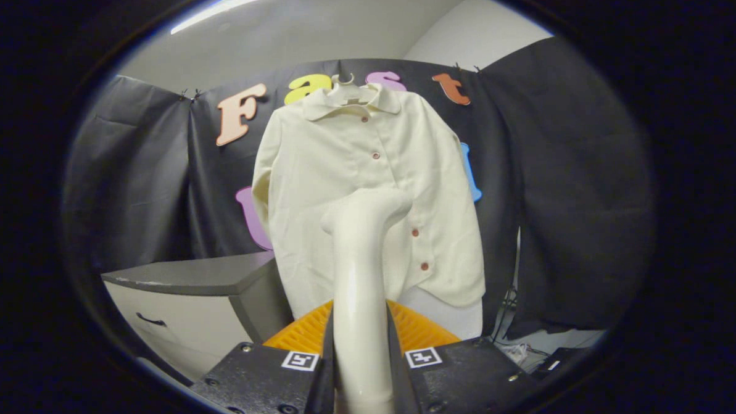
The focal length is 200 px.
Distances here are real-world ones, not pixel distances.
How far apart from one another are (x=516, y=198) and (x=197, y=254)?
1.42 meters

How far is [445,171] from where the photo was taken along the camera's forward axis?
39.5 centimetres

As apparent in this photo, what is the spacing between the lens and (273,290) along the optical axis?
29.4 cm

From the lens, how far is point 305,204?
0.35 m

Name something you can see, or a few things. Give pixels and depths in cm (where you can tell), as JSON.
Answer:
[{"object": "grey-topped cabinet", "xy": [192, 276]}, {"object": "hanger", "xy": [347, 88]}, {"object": "shirt", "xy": [334, 155], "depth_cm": 37.5}, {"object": "black cloth wall", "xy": [574, 190]}, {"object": "garment steamer", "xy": [361, 282], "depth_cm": 11.3}]

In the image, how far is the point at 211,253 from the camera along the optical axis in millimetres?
610

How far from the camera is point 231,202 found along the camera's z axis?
0.68 m

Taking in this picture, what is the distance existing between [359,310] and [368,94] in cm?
50.8

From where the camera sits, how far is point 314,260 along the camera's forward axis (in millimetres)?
329

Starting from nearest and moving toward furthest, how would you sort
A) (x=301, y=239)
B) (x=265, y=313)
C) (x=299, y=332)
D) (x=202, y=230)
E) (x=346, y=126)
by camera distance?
(x=299, y=332)
(x=265, y=313)
(x=301, y=239)
(x=346, y=126)
(x=202, y=230)

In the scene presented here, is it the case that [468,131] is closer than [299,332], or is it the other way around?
[299,332]

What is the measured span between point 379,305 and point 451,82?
4.201 ft

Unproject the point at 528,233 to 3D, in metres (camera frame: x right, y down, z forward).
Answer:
(0.762, 0.131, 0.727)

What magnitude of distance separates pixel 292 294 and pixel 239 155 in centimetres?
69.3

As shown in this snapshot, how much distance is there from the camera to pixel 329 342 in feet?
0.27

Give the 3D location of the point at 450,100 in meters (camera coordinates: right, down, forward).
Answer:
(0.435, -0.643, 0.859)

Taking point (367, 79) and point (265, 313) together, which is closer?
point (265, 313)

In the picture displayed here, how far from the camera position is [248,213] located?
0.70 m
